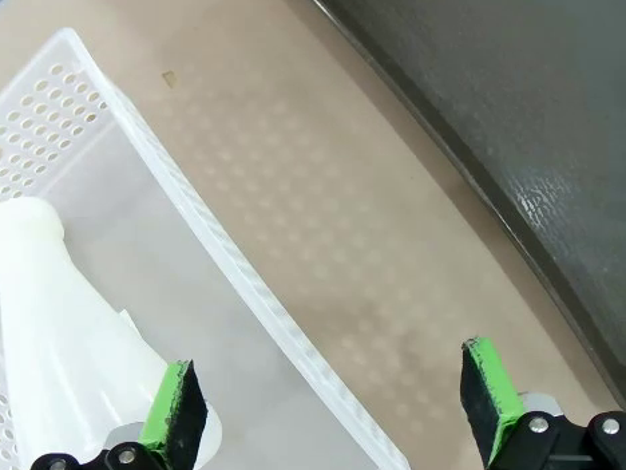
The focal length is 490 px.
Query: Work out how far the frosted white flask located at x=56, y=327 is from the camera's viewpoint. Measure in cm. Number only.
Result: 20.2
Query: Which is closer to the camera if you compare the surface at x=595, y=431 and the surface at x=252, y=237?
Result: surface at x=595, y=431
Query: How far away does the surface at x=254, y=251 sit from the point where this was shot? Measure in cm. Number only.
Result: 25.6
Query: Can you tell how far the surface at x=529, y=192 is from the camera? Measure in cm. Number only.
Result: 23.6
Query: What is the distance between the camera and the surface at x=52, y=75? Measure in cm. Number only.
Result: 22.0
